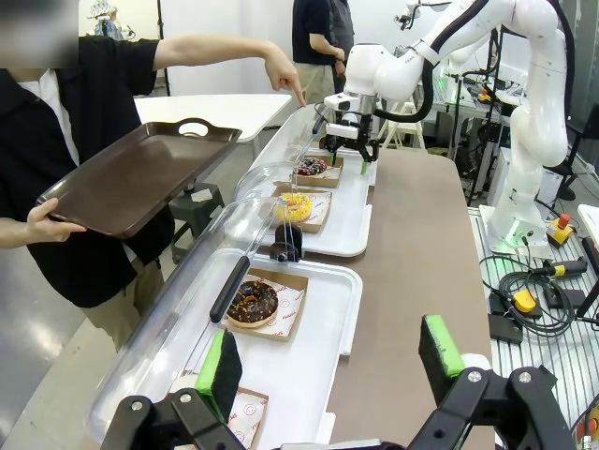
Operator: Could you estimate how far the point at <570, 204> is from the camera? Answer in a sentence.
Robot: I'd estimate 2.29 m.
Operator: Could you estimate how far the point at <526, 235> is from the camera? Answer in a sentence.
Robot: I'd estimate 0.85 m.
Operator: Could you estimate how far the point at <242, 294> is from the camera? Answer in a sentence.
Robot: I'd estimate 0.57 m.
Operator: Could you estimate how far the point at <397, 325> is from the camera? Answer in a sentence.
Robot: I'd estimate 0.55 m.
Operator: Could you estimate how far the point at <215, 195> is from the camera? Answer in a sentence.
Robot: I'd estimate 1.77 m.
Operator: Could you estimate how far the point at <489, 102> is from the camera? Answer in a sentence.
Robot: I'd estimate 2.03 m.
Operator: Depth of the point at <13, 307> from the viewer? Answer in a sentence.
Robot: That's 1.62 m.
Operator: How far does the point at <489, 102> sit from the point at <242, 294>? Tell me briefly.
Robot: Close to 2.30 m.
